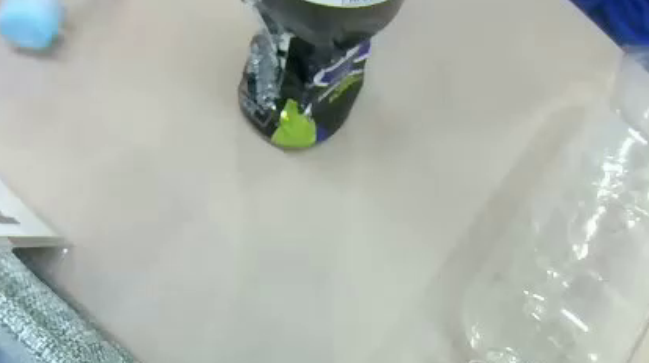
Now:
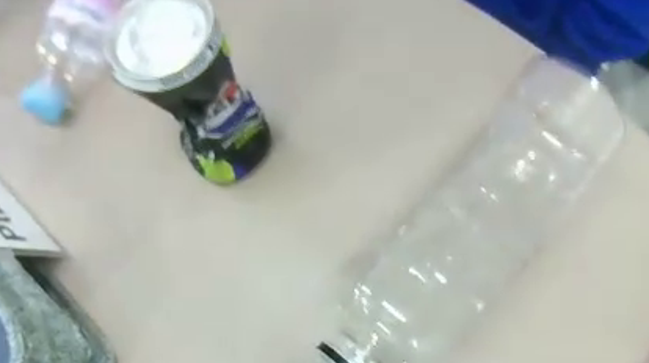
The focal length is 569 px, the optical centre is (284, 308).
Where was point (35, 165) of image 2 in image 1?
[5, 111]
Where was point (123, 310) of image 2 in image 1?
[162, 323]
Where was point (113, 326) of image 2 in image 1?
[150, 345]
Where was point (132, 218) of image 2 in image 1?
[164, 190]
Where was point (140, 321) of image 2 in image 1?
[190, 337]
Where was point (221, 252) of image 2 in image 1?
[298, 241]
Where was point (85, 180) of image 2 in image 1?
[86, 135]
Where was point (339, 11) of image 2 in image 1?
out of view
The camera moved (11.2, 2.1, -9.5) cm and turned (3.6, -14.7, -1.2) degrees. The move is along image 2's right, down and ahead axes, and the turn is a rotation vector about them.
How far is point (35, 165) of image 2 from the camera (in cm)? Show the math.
Match in image 1: (5, 111)
Lens distortion: too large to triangulate
Depth ~ 37.6 cm
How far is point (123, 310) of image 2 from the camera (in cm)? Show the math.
Match in image 1: (162, 323)
Lens distortion: small
With the camera's turn undone = (162, 323) rotated by (-3.6, 14.7, 1.2) degrees = (309, 357)
Parallax in x = 309 - 123 = 186 px
Pixels from centre = 309 - 284 = 25 px
Depth = (focal length * move right - pixels from centre * move ahead) / parallax = (569 * 11.2 - 25 * (-9.5)) / 186 = (6372.8 - (-237.5)) / 186 = 6610.3 / 186 = 35.5 cm
